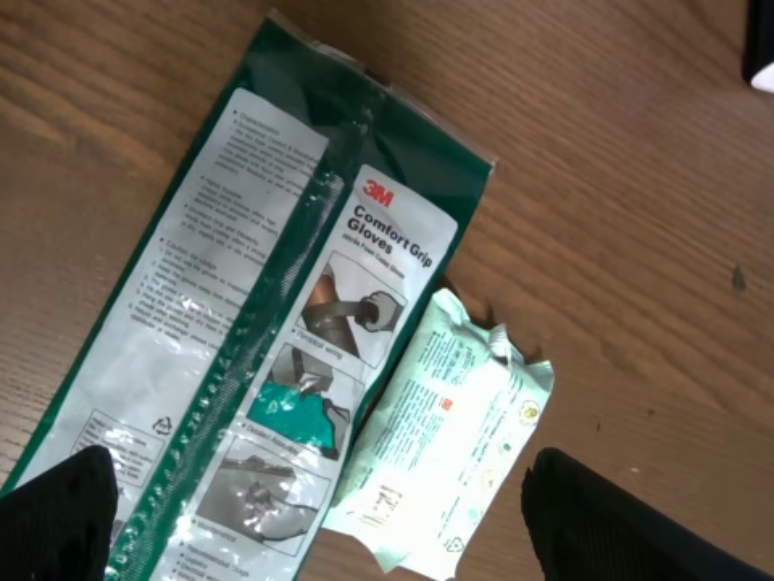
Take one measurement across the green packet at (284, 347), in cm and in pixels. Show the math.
Physical span ≈ 13.0 cm
Edges: (130, 263), (373, 396)
Span in the image = √((373 - 130)² + (396 - 263)²) = 277 px
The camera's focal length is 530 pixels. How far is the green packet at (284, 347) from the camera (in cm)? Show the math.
Distance = focal length × physical span / span in the image = 530 × 13.0 / 277 = 24.9 cm
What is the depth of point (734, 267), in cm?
33.0
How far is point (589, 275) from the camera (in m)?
0.30
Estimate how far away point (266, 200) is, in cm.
24.2
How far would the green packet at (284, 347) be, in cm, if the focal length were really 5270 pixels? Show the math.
Distance = focal length × physical span / span in the image = 5270 × 13.0 / 277 = 247.3 cm
